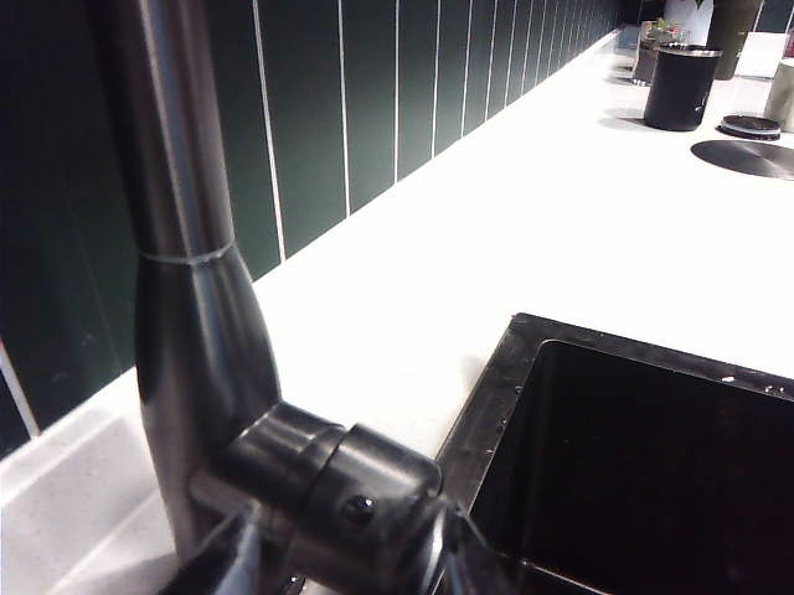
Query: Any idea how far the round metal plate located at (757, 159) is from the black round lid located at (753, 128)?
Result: 116 millimetres
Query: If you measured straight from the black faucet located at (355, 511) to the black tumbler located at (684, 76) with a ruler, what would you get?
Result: 841 millimetres
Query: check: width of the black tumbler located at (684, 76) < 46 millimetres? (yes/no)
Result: no
